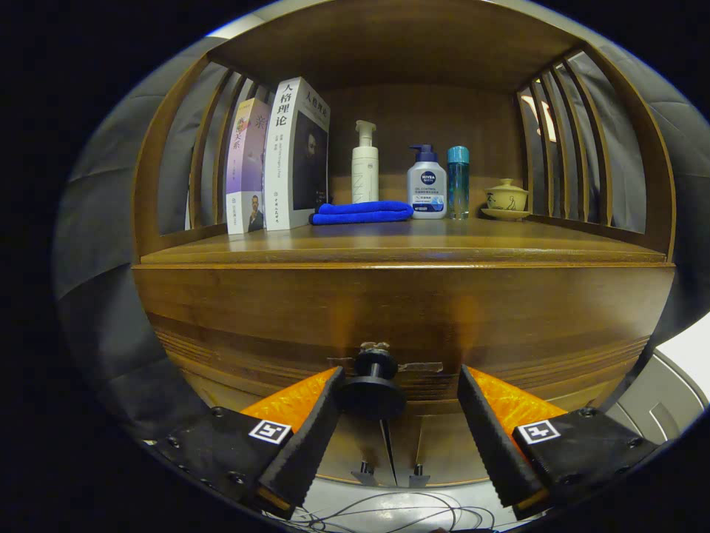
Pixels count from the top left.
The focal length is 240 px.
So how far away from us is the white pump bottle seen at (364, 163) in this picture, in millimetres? 347
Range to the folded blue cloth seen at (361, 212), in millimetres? 314
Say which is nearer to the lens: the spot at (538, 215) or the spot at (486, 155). spot at (538, 215)
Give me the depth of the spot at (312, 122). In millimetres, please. 312
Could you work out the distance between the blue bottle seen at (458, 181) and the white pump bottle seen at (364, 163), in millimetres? 149
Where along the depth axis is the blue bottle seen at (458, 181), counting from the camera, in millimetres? 332
